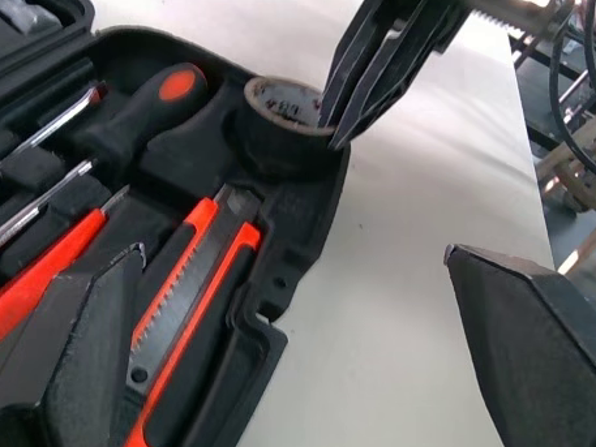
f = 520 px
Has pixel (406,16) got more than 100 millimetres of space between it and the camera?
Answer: yes
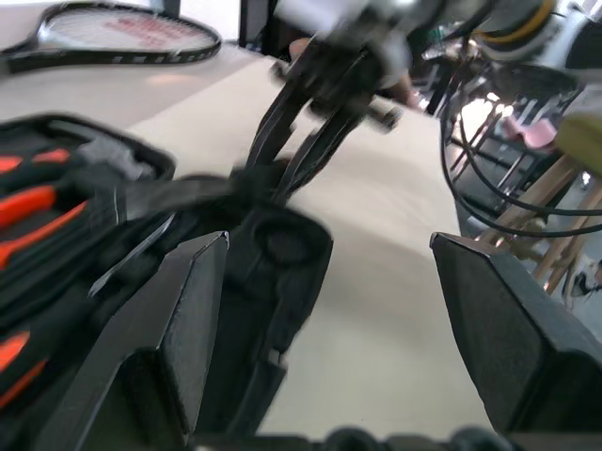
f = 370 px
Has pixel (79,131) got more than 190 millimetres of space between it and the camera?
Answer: yes
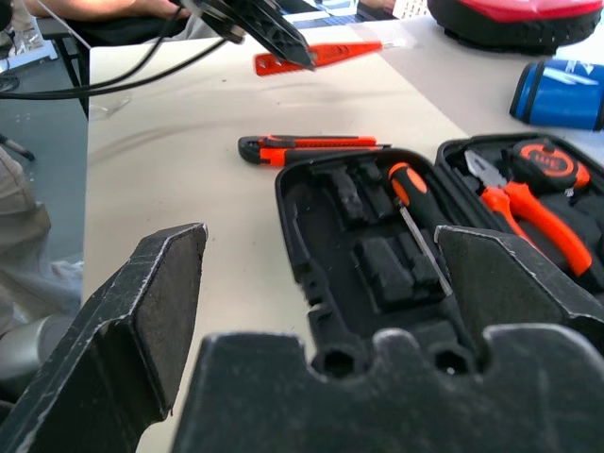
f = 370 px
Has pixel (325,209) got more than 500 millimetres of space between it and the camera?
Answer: no
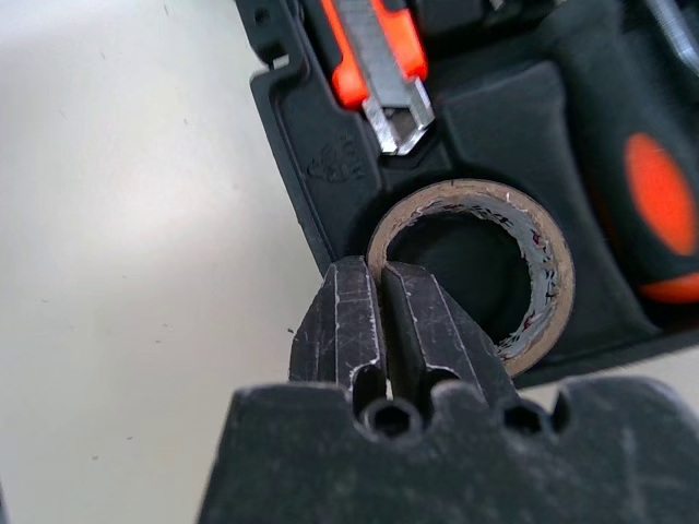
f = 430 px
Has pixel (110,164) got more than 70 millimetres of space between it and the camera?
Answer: yes
